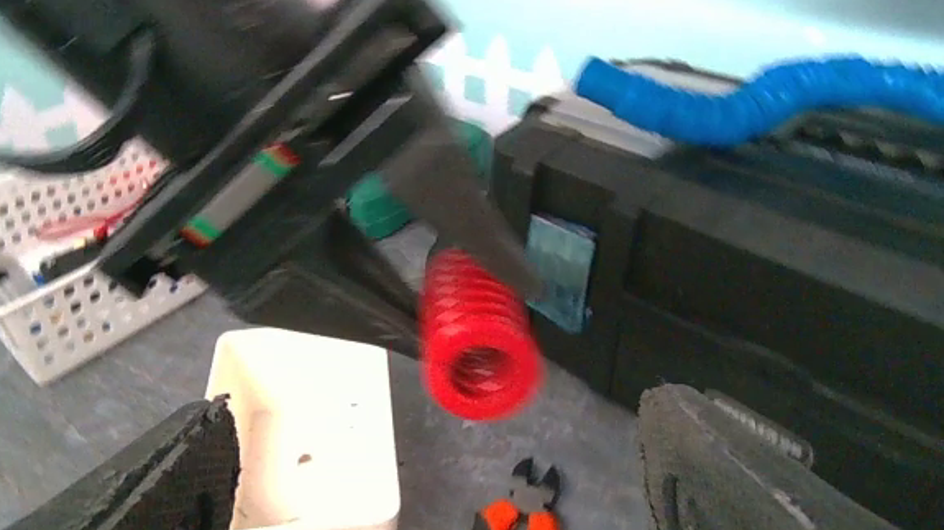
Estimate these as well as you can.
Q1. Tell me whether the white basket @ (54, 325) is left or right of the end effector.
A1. left

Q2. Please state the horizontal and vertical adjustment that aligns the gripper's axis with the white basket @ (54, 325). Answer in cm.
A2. 26 centimeters left and 21 centimeters down

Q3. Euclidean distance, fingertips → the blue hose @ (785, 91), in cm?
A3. 34 centimeters

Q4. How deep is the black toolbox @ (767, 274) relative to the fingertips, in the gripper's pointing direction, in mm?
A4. 187 millimeters

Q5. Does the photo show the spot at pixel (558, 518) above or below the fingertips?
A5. below

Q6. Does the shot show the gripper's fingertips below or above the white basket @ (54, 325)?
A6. below

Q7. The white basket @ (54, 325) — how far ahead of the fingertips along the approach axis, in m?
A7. 0.29 meters

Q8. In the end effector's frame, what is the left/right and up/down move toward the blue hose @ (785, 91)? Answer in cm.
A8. 20 centimeters right and 3 centimeters down

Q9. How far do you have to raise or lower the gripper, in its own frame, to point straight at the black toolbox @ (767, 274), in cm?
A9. 9 centimeters down

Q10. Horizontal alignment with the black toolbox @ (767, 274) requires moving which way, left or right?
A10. right

